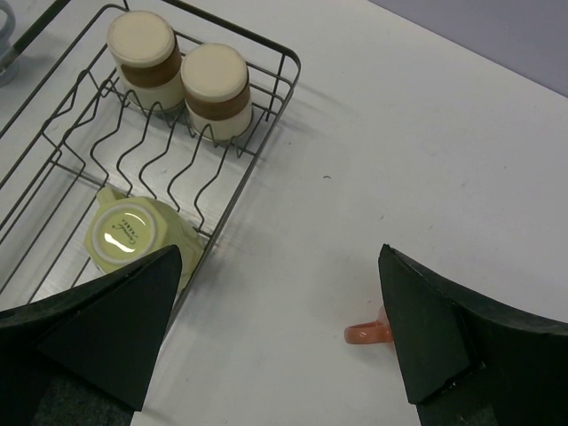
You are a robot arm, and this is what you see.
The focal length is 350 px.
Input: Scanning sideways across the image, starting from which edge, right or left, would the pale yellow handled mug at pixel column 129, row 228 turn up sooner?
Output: Left.
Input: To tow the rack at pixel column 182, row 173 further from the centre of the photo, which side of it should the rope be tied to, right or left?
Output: Left.
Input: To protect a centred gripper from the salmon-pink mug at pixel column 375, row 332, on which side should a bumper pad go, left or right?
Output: Right.
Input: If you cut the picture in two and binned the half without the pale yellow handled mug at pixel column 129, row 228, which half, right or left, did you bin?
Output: Right.
